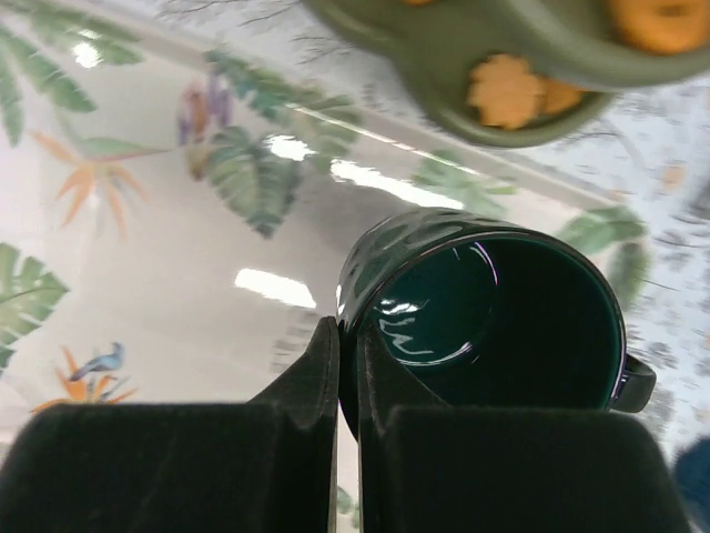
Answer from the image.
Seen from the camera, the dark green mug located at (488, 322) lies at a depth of 20.8 cm.
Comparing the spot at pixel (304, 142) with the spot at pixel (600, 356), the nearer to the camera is the spot at pixel (600, 356).
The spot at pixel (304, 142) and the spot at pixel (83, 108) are 13.0 cm apart.
